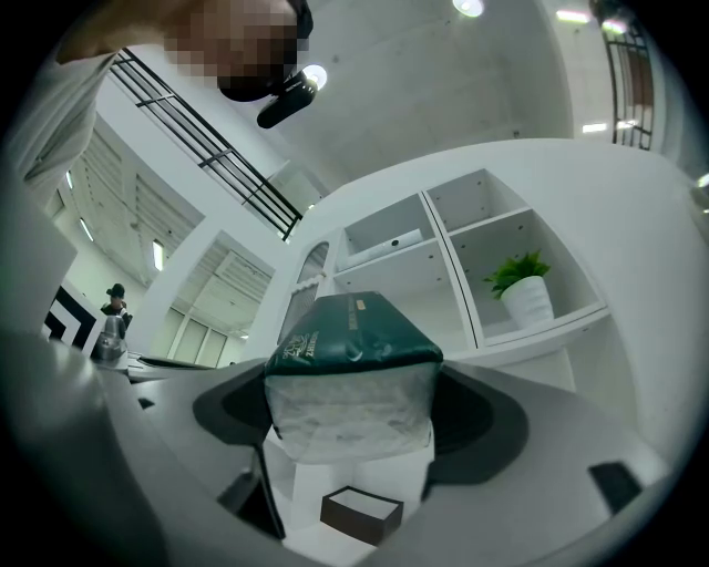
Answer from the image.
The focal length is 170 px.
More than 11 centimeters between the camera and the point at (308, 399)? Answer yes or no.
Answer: No.
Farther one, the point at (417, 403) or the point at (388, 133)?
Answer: The point at (388, 133) is more distant.
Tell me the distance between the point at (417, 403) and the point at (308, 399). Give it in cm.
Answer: 4.8 centimeters
